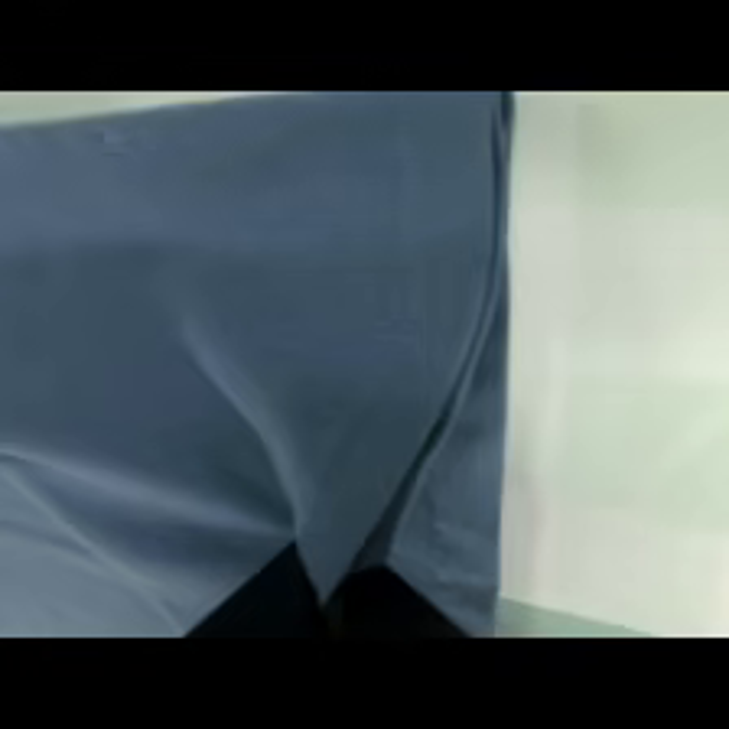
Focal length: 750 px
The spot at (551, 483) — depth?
21.1 cm
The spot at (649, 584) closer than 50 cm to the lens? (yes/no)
yes
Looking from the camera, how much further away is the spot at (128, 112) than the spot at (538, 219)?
3.5 cm
